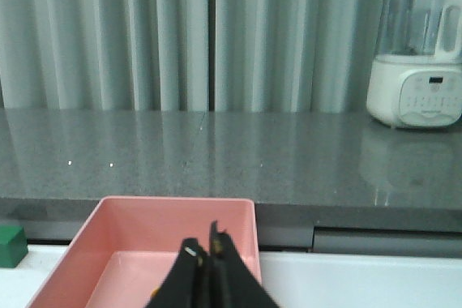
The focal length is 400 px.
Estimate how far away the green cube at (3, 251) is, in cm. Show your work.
True size ≈ 6.4 cm
Edge pixels: (3, 226), (3, 267)
Size in the image = 267 − 226 = 41 px
Distance from the camera = focal length × true size / size in the image = 400 × 6.4 / 41 = 62.4 cm
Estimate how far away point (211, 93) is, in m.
1.24
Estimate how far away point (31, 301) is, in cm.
40.9
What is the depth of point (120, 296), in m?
0.56
